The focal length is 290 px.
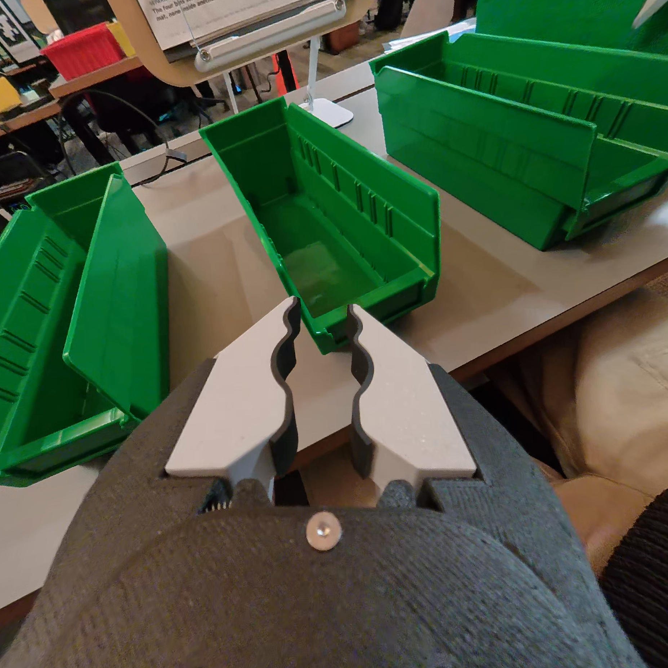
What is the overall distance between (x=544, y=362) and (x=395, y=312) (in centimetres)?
23.0

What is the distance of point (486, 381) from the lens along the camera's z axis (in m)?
0.378

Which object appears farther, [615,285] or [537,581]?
[615,285]

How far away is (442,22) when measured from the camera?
6.783 feet

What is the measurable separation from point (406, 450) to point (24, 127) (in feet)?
6.752

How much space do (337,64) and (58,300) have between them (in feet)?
14.000

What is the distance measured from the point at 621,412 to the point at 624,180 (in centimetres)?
18.2

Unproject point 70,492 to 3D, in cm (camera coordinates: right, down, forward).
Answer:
(-19.7, 11.8, 21.5)

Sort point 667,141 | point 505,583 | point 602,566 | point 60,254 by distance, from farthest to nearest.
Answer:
point 60,254 > point 667,141 > point 602,566 > point 505,583

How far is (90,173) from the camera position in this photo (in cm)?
31.1

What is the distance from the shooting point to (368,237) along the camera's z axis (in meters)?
0.268

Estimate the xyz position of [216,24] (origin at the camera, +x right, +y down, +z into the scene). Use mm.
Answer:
(-146, -386, 358)

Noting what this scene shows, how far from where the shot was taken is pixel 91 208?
0.330m

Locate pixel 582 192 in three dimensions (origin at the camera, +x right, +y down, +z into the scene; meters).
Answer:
(0.168, -0.096, 0.199)

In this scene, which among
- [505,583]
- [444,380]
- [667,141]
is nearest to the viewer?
[505,583]

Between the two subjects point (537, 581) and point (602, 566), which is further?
point (602, 566)

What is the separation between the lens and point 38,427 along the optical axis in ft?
0.698

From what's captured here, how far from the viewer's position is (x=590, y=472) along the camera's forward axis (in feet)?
0.787

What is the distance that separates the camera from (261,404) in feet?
0.259

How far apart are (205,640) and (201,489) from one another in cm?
2.5

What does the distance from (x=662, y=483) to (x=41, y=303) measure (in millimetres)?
507

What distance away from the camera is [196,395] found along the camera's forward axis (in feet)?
0.267

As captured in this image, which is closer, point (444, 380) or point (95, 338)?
point (444, 380)
